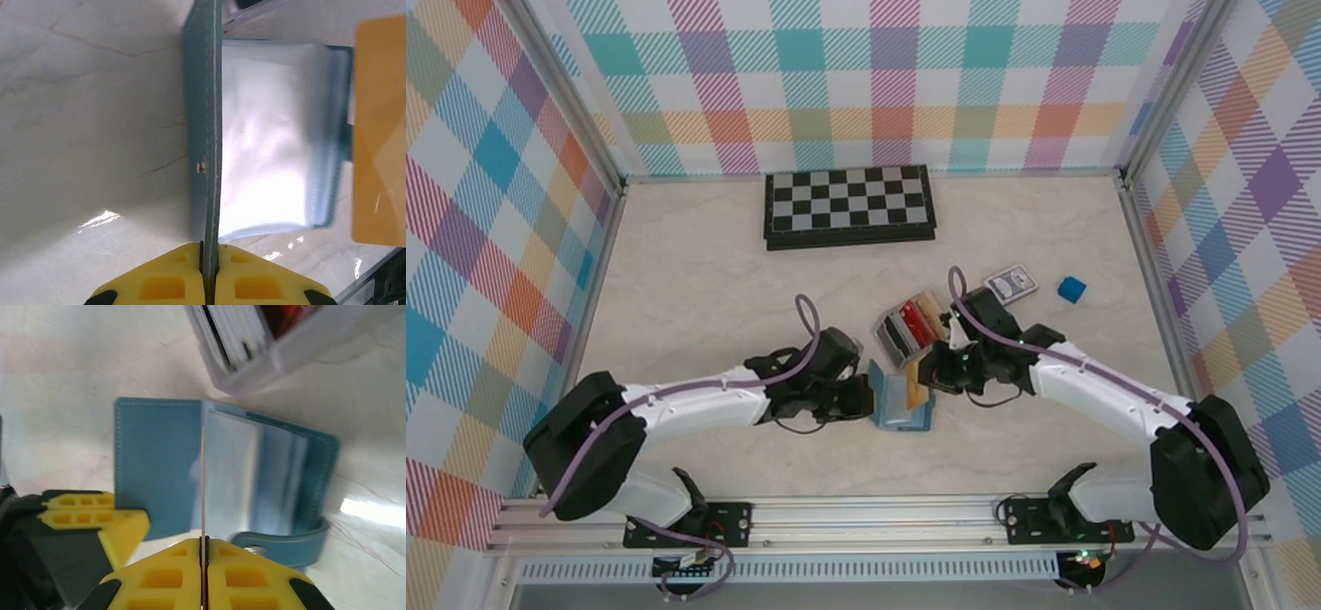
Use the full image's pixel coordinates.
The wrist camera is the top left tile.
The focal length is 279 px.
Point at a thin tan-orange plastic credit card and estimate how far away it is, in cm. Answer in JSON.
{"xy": [396, 126], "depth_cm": 9.8}
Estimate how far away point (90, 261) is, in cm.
11.8
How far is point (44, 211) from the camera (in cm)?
10.5
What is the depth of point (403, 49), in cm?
9.2
